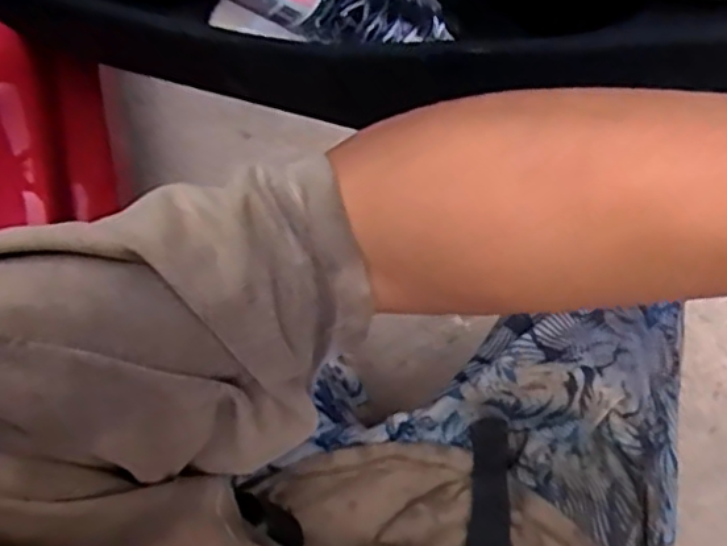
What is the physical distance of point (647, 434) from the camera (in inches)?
20.39

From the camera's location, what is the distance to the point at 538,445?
0.54m

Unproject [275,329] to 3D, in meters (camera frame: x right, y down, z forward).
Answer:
(-0.027, 0.018, 0.262)

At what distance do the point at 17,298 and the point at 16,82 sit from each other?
2.043 feet

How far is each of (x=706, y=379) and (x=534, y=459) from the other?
559 millimetres

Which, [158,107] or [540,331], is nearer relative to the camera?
[540,331]

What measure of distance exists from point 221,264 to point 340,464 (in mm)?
396

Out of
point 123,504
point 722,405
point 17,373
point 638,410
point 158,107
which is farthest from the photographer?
point 722,405

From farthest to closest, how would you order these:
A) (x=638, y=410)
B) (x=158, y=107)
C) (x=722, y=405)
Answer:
(x=722, y=405), (x=158, y=107), (x=638, y=410)

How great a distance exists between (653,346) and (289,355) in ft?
1.22

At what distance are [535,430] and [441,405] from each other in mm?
80

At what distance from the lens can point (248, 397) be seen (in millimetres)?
282

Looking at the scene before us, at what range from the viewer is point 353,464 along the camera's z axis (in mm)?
612

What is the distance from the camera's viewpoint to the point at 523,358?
553 mm

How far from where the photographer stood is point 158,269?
241 millimetres

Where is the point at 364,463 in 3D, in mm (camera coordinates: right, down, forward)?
(3, 148, 610)

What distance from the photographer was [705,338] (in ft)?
3.20

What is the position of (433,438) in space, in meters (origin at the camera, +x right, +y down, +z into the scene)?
(0.056, 0.129, 0.601)

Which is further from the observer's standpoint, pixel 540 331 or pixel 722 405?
pixel 722 405

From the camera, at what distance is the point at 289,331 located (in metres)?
0.26

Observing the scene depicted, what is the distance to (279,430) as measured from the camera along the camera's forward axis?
1.024 feet

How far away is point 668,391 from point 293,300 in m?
0.40

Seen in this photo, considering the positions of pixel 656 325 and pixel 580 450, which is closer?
pixel 580 450
